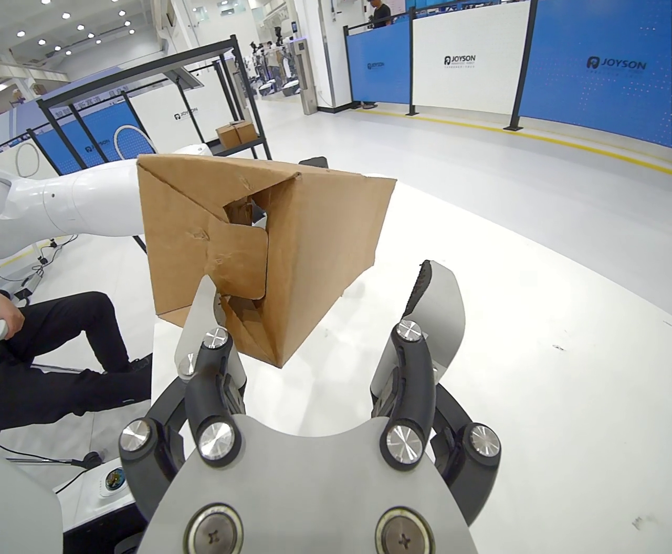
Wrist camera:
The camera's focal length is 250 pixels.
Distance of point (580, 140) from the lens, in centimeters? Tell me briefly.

Relative to the camera, point (580, 140) sits at a depth of 169.4 cm.

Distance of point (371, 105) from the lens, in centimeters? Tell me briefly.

Relative to the camera, point (371, 105) sits at a depth of 332.7 cm.

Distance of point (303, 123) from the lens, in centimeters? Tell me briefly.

Relative to the camera, point (303, 123) sits at a depth of 333.3 cm.

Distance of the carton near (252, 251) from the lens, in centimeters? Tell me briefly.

Relative to the camera, the carton near (252, 251) sits at a depth of 10.6 cm.

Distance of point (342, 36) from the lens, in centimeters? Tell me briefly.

Relative to the camera, point (342, 36) sits at a depth of 276.6 cm.

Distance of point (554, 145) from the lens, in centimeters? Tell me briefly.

Relative to the camera, point (554, 145) sits at a depth of 177.1 cm.

